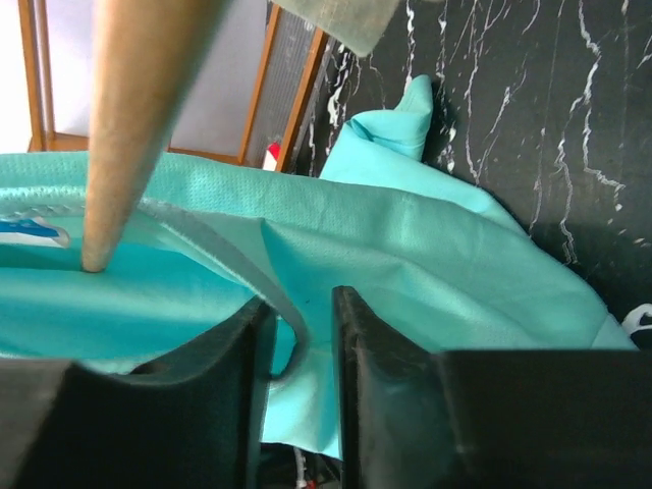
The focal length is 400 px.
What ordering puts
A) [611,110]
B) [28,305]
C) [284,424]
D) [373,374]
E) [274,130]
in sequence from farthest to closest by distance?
[274,130] → [611,110] → [284,424] → [28,305] → [373,374]

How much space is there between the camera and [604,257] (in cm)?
19.0

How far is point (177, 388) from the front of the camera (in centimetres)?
4.2

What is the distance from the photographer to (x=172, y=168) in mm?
143

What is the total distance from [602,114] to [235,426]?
0.216 meters

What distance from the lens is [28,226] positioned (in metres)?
0.120

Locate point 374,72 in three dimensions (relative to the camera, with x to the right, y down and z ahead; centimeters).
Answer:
(4.4, -16.1, 36.7)

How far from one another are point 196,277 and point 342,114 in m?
0.309

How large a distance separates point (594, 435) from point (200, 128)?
2.190 feet

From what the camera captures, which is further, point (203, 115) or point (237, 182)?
point (203, 115)

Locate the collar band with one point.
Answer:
(219,239)

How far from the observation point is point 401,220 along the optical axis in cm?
18.8

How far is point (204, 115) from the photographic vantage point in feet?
2.050

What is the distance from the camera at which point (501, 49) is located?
245 millimetres

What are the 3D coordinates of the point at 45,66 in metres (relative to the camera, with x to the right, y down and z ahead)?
(-0.341, -0.220, 0.480)

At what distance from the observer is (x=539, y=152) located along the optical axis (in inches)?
8.71

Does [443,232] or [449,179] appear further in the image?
[449,179]
